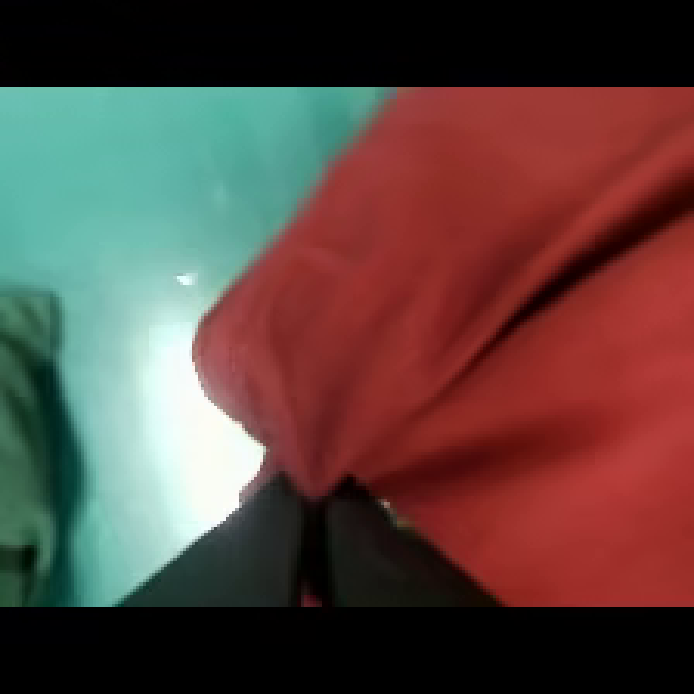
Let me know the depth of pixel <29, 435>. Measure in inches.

Somewhere near 11.6 inches.

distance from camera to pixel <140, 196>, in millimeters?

I'd estimate 349 millimeters.

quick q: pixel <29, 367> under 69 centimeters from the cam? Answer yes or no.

Yes.

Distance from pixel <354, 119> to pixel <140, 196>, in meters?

Looks like 0.107 meters.

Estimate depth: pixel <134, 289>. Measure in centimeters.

I'd say 34.6 centimeters.

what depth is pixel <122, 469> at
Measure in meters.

About 0.342 meters from the camera.

